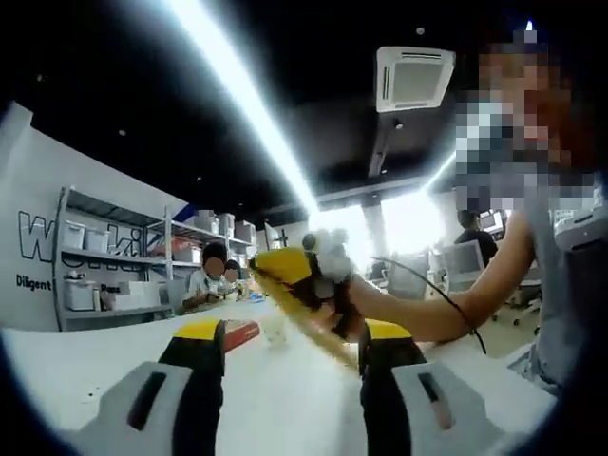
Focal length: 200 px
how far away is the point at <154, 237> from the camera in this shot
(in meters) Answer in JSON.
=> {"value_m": 2.52}
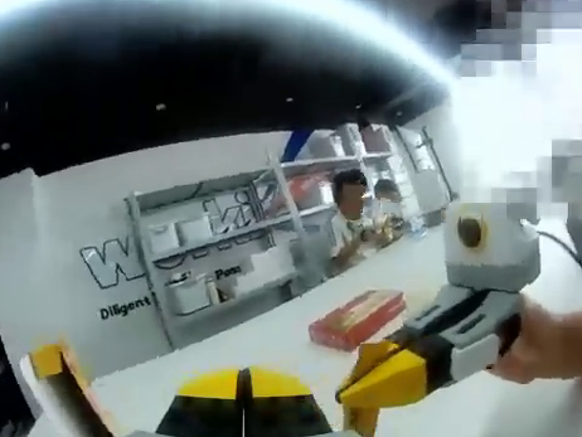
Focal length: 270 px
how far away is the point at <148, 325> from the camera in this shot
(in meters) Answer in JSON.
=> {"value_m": 2.20}
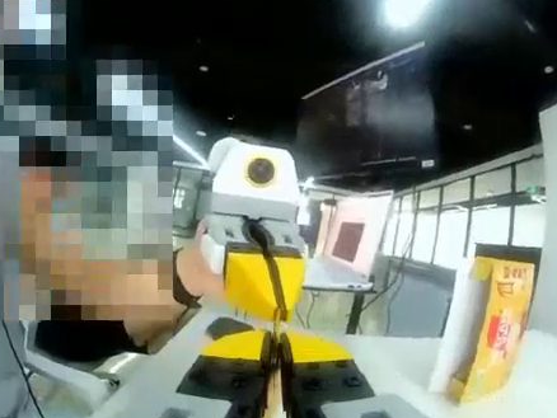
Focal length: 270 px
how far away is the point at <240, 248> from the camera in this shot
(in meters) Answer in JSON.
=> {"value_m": 0.16}
